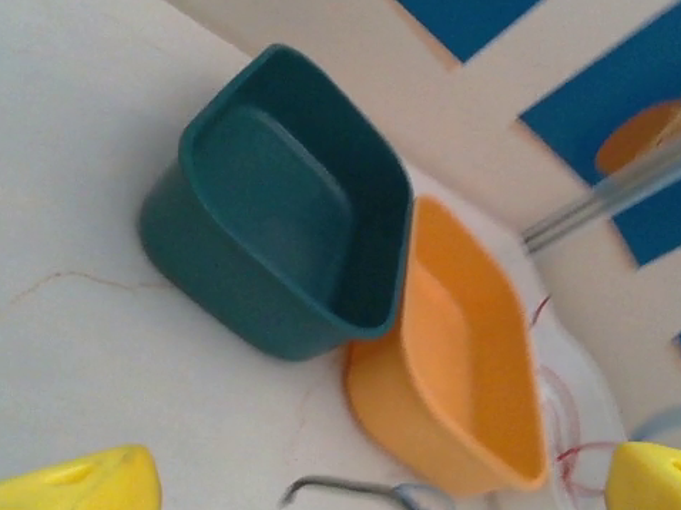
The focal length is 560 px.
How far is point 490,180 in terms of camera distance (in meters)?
0.786

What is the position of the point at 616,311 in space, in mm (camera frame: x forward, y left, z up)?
(812, -412, -84)

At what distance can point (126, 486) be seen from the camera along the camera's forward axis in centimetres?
8.6

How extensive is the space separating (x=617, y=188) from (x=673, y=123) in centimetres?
12.2

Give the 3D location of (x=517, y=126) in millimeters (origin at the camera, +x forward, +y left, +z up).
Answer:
(701, -225, 164)

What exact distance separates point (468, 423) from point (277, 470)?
0.693ft

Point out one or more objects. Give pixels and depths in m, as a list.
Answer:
- orange bin (465,351): 0.525 m
- teal bin (281,208): 0.431 m

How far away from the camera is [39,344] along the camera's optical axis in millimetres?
247

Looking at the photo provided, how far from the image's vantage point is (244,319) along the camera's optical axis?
1.031 ft

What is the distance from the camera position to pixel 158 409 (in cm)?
27.1

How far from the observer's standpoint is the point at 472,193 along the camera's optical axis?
2.625ft

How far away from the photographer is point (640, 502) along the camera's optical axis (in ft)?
0.262

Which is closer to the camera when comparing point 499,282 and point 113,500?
point 113,500

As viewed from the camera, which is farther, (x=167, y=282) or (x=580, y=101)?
(x=580, y=101)

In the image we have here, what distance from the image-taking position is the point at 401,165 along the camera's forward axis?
1.588ft

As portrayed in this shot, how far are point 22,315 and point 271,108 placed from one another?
28.1 centimetres

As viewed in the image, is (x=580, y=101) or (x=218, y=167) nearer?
(x=218, y=167)

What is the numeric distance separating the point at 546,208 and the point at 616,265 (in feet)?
0.451
